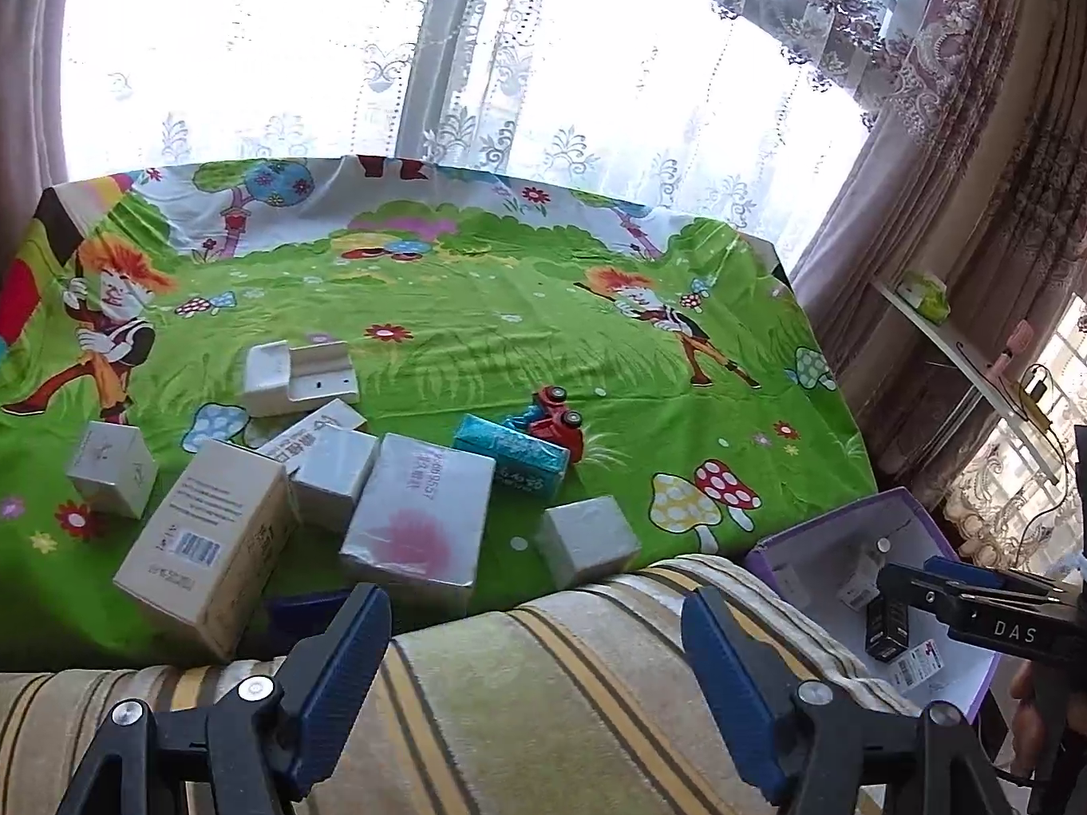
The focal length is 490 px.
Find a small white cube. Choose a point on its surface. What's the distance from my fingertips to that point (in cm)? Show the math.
Where the fingertips would meet: pixel (532, 587), depth ≈ 13.1 cm
Small white cube: pixel (588, 540), depth ≈ 26.6 cm
Forward = object depth − fingertip depth = 26.6 − 13.1 = 13.5 cm
Right of the fingertips ≈ 3.1 cm
Down from the fingertips ≈ 0.9 cm
Total distance = √(forward² + right² + down²) = √(13.5² + 3.1² + 0.9²) = 13.9 cm
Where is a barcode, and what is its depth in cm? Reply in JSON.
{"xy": [189, 547], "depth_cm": 17.7}
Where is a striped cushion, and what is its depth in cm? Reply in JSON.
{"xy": [535, 777], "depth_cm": 13.4}
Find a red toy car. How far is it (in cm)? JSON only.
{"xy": [548, 421], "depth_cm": 33.4}
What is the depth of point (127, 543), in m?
0.211
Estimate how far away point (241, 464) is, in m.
0.215
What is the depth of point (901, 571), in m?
0.195
